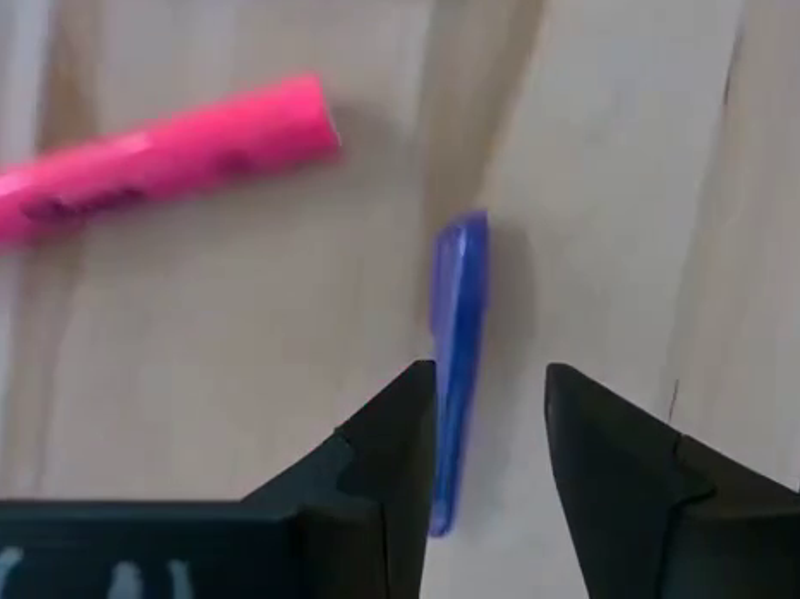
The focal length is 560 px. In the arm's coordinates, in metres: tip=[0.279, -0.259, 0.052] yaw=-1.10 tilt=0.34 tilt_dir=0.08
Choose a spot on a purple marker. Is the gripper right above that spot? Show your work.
Purple marker: pixel (455, 368)
Spot straight below the gripper: (473, 365)
Gap right in the picture ≈ -0.004 m
Gap up in the picture ≈ 0.000 m
Picture right, in the arm's axes = (cos(yaw), sin(yaw)) = (cos(-1.10), sin(-1.10)) = (0.454, -0.891)
Picture up, in the arm's axes = (-sin(yaw), cos(yaw)) = (0.891, 0.454)
Move = gap right * picture right + gap up * picture up = -0.004 * (0.454, -0.891) + 0.000 * (0.891, 0.454) = (-0.002, 0.004) m
Target = tip + move = (0.279, -0.259) + (-0.002, 0.004) = (0.277, -0.255) m
Distance to move = sqrt((-0.002)^2 + 0.004^2) = 0.004 m
Lined up (within 0.02 m)? 0.004 < 0.02, so yes
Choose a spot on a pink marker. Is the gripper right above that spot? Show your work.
Pink marker: pixel (103, 181)
Spot straight below the gripper: (473, 365)
Gap right in the picture ≈ -0.086 m
Gap up in the picture ≈ 0.046 m
Picture right, in the arm's axes = (cos(yaw), sin(yaw)) = (cos(-1.10), sin(-1.10)) = (0.454, -0.891)
Picture up, in the arm's axes = (-sin(yaw), cos(yaw)) = (0.891, 0.454)
Move = gap right * picture right + gap up * picture up = -0.086 * (0.454, -0.891) + 0.046 * (0.891, 0.454) = (0.002, 0.098) m
Target = tip + move = (0.279, -0.259) + (0.002, 0.098) = (0.281, -0.161) m
Distance to move = sqrt(0.002^2 + 0.098^2) = 0.098 m
Lined up (within 0.02 m)? 0.098 >= 0.02, so no
